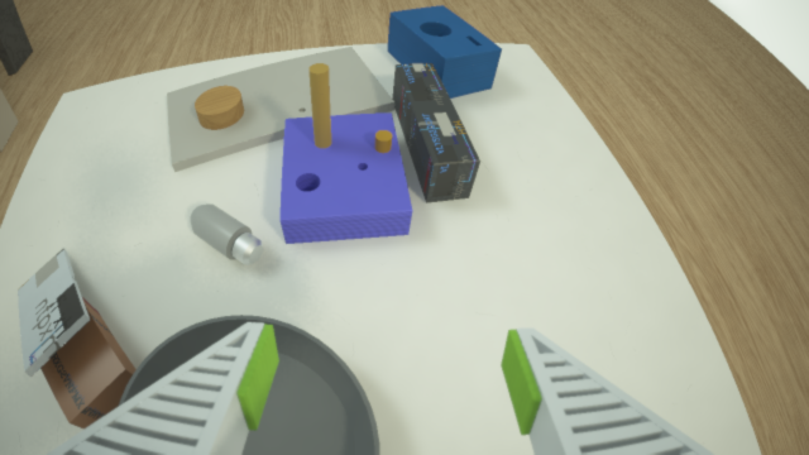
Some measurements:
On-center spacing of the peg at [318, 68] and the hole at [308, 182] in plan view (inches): 1.4 in
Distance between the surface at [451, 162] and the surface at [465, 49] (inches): 5.3 in
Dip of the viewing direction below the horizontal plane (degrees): 53°
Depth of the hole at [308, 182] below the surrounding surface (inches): 0.6 in
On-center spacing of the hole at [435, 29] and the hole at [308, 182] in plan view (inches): 7.8 in
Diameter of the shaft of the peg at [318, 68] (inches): 0.5 in
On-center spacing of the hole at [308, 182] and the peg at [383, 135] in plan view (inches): 2.2 in
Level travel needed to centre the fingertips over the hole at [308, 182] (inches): 5.6 in
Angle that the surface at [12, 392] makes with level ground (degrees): 0°
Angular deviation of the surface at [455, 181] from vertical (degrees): 0°
